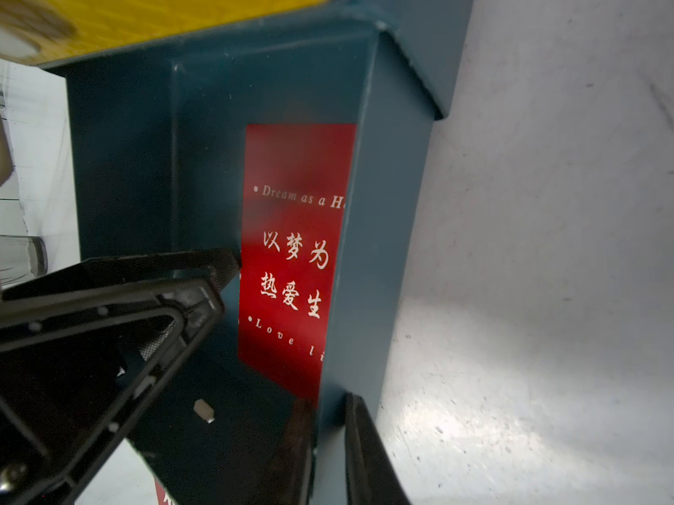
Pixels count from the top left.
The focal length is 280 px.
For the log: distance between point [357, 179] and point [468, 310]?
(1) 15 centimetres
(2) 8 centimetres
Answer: 2
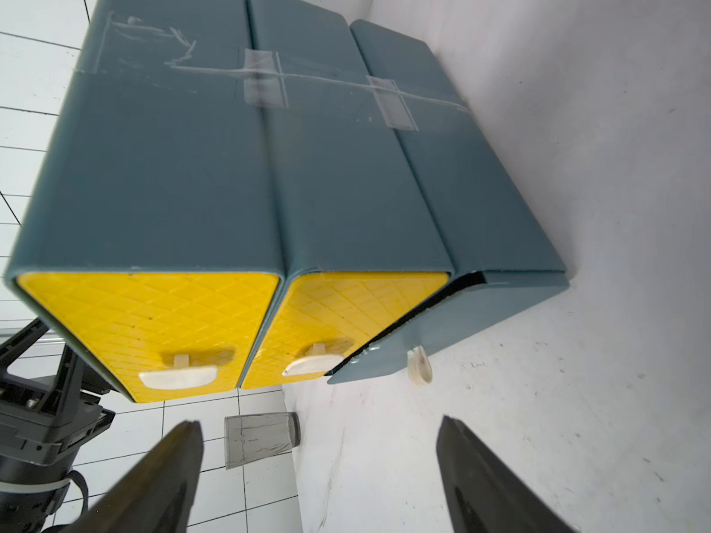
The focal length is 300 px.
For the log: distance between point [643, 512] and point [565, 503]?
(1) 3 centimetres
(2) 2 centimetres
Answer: 1
